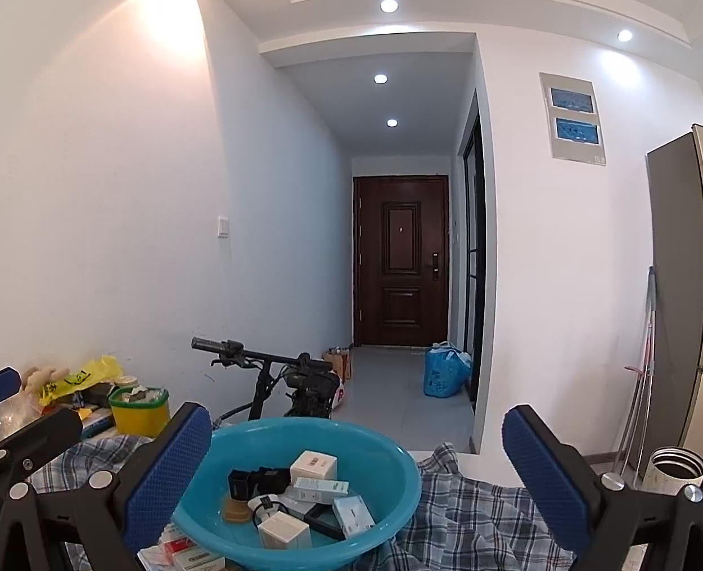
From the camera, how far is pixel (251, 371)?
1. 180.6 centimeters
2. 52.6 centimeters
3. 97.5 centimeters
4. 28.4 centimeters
1.
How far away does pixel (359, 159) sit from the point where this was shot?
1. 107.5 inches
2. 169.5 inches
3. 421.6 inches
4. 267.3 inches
2.
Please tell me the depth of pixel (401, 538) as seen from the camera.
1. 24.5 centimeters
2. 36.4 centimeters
2.
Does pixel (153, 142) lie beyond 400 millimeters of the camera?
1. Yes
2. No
1.
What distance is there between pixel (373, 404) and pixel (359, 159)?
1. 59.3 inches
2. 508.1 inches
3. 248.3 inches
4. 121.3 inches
4.
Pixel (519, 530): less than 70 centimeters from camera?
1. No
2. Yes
2.
